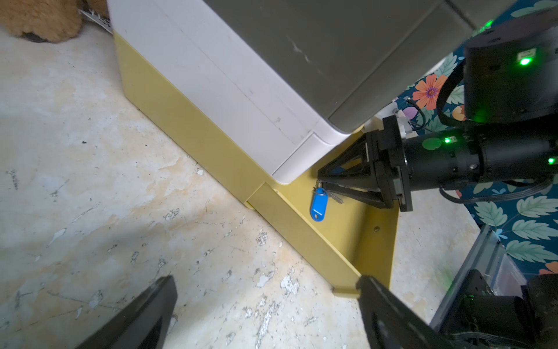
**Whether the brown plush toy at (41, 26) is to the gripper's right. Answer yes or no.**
no

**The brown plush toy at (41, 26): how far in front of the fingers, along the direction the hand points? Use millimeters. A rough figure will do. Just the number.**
164

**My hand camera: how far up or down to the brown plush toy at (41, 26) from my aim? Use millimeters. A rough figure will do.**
up by 125

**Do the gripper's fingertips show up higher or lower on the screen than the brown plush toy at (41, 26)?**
lower

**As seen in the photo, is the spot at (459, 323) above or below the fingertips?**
below

